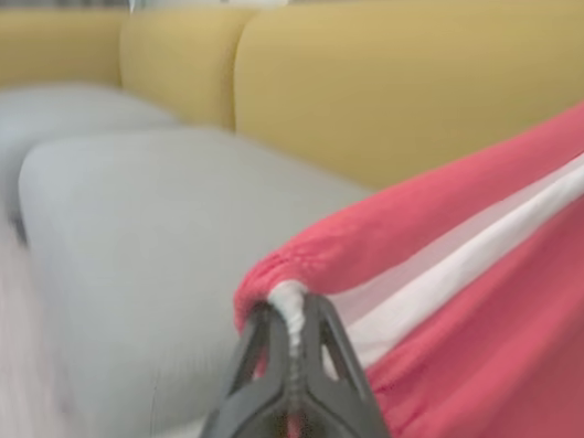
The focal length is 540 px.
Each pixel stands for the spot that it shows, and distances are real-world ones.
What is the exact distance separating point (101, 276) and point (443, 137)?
575 mm

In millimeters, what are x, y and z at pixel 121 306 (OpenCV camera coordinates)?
(-191, 99, 601)

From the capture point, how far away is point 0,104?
193.9 centimetres

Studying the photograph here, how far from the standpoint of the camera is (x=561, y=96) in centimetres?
72.3

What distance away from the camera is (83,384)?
61.8 cm

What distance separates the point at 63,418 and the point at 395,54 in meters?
0.863

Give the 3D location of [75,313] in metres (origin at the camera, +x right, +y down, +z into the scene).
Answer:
(-0.272, 0.120, 0.672)

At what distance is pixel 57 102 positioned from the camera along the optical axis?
6.307 feet

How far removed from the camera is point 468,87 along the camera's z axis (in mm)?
849

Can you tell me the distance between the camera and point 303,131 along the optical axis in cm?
128.4

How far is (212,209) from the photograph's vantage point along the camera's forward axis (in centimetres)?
83.1

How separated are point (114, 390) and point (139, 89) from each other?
1.966m

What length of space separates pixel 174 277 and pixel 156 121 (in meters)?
1.126

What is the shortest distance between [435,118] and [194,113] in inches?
41.33

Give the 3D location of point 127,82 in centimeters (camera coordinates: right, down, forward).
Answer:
(-72.8, -60.4, 245.5)

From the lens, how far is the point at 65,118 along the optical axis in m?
1.621

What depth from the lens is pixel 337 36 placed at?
3.764 ft

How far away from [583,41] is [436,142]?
0.265m
